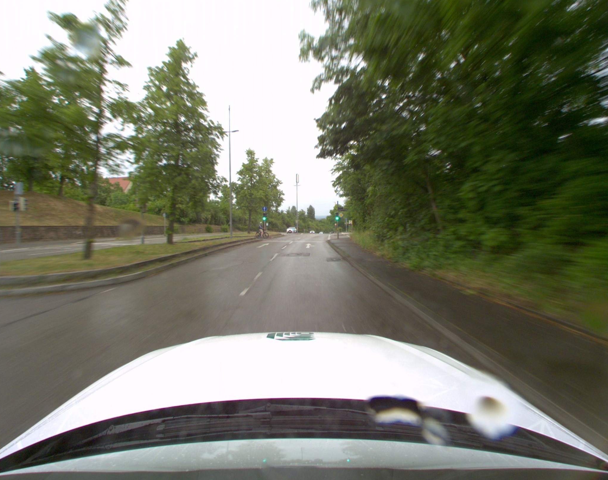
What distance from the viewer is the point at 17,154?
90.9ft

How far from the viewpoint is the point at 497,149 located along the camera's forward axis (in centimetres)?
688

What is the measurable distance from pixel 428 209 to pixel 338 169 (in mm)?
12588

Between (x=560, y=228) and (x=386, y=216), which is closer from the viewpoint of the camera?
(x=560, y=228)

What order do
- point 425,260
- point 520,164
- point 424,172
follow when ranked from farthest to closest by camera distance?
point 424,172 > point 425,260 > point 520,164

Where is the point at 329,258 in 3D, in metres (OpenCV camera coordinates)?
(1.06, 0.79, 12.78)

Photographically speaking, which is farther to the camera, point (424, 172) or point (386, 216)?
point (386, 216)

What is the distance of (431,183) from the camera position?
10.4 meters

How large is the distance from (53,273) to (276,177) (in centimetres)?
3890

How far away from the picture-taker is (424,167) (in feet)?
34.0

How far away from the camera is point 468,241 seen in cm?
816

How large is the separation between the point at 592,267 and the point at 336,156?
8.13 metres

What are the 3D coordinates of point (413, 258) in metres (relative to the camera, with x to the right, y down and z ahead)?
(3.14, 0.52, 8.59)

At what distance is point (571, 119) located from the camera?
5.57 meters

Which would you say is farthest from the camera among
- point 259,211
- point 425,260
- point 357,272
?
point 259,211

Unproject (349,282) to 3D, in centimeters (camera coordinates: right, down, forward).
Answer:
(112, 104, 741)

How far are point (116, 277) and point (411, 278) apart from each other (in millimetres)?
7439

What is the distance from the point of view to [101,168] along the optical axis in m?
9.59

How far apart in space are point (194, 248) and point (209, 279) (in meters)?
6.87

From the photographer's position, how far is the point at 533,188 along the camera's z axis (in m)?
5.47

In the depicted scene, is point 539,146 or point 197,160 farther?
point 197,160

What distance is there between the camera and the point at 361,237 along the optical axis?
19.6 metres

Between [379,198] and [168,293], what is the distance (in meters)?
14.0
